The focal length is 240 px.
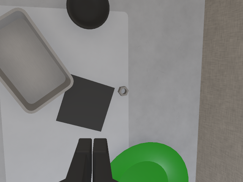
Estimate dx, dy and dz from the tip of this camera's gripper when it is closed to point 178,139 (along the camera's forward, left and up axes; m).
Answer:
(0.454, -0.156, -0.080)

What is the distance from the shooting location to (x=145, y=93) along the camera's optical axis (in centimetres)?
54.7

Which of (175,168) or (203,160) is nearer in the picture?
(175,168)

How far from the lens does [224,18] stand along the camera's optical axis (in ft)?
2.68

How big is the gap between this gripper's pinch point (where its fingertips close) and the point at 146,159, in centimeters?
44.4

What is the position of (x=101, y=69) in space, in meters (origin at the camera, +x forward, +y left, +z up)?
(0.504, 0.041, 0.046)

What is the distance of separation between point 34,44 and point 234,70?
24.57 inches

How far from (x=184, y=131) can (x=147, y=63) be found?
195 millimetres

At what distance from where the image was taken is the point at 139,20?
1.711 feet

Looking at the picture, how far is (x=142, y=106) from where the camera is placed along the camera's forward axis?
0.55m

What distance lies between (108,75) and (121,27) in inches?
4.09

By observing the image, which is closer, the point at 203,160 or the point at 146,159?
the point at 146,159

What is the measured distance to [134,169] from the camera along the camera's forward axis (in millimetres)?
555

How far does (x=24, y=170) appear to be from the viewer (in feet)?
1.55

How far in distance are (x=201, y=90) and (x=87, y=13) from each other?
0.61 meters

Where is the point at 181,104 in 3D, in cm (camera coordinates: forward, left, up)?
(58.5, -14.5, -3.3)

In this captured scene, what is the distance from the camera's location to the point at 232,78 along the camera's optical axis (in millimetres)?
795

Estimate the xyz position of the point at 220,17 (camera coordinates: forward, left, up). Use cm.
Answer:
(83.5, -33.7, 25.1)

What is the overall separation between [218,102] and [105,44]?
53.3 cm

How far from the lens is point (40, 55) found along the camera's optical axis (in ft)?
1.49

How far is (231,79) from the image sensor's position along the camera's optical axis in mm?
800

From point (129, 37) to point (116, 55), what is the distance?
0.05 meters

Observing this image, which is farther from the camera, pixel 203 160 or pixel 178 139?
pixel 203 160
